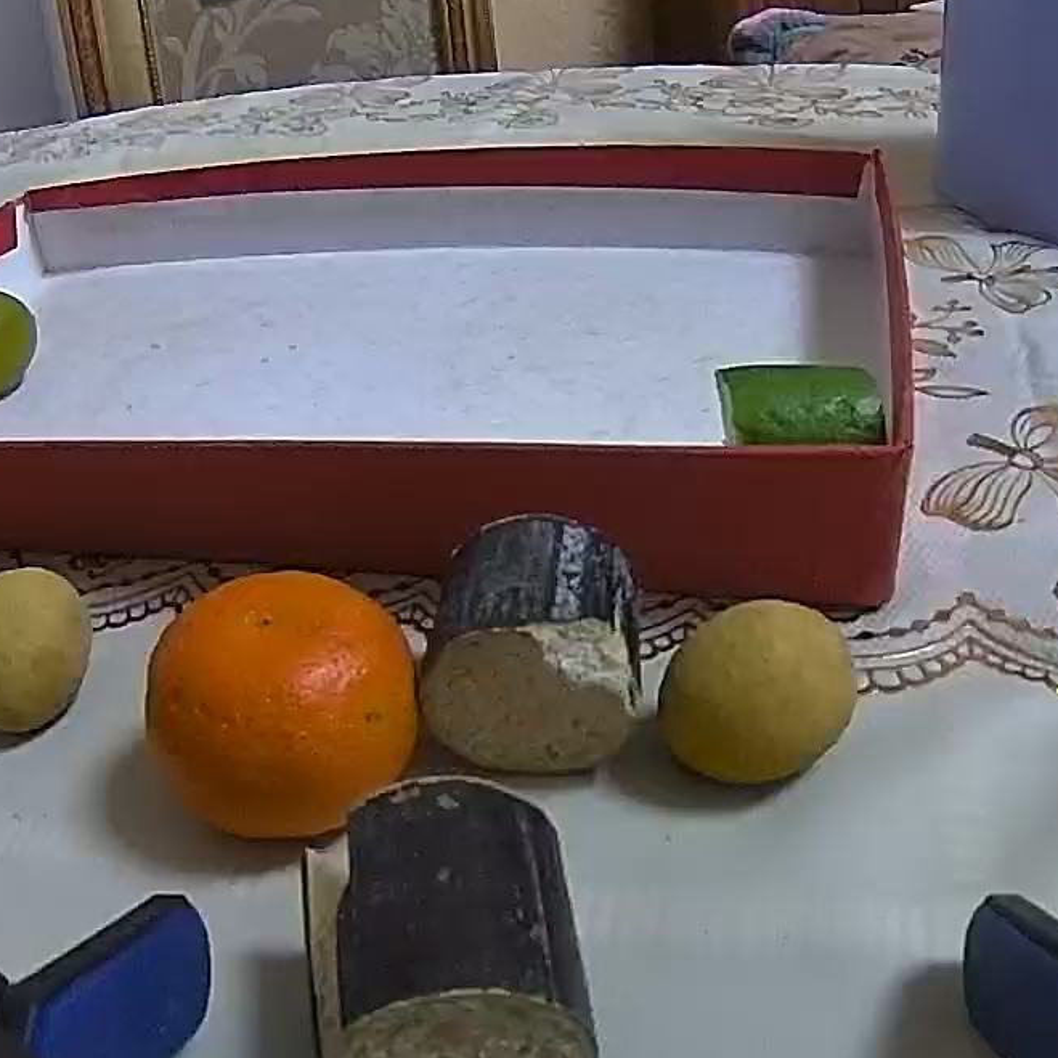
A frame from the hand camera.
is the small yellow-tan round fruit at x=758, y=689 thinner than 7 cm across
Options: No | Yes
Yes

Can you tell how far the small yellow-tan round fruit at x=758, y=689 is from the camera?
Options: 82 cm | 8 cm | 18 cm | 38 cm
18 cm

Give me the depth of the green chunk.
Options: 90 cm | 22 cm | 45 cm | 11 cm
22 cm

